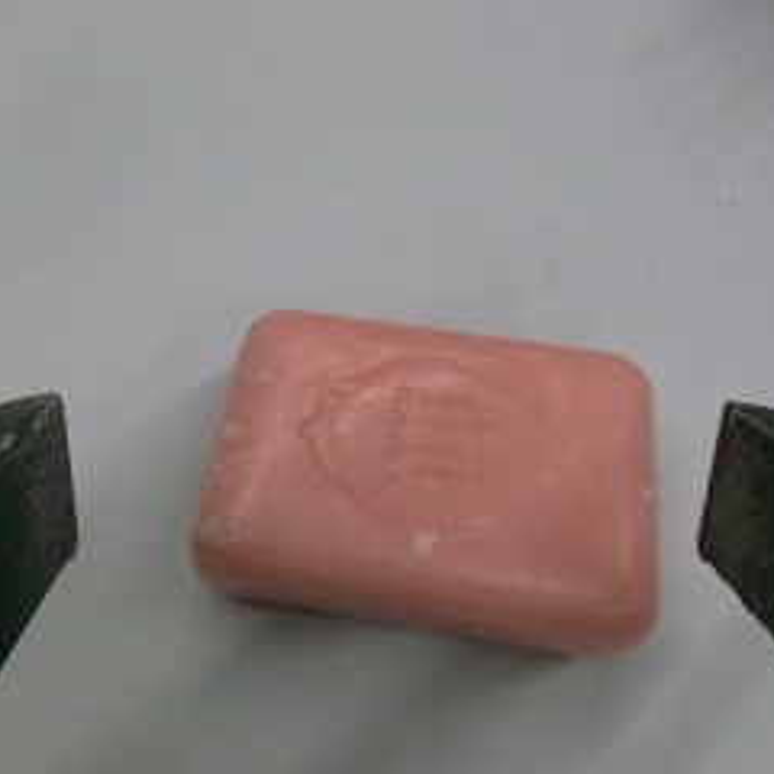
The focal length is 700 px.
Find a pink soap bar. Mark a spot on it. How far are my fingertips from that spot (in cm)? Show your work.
Where the fingertips would meet: at (376, 434), depth: about 11.4 cm
Pink soap bar: at (427, 478), depth: about 11.5 cm
Forward = object depth - fingertip depth = 11.5 - 11.4 = 0.1 cm
Right of the fingertips: about 0.9 cm
Down from the fingertips: about 0.8 cm
Distance = sqrt(forward^2 + right^2 + down^2) = sqrt(0.1^2 + 0.9^2 + 0.8^2) = 1.2 cm
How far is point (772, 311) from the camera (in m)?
0.17
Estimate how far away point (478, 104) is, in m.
0.20
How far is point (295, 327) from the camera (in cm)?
13.0
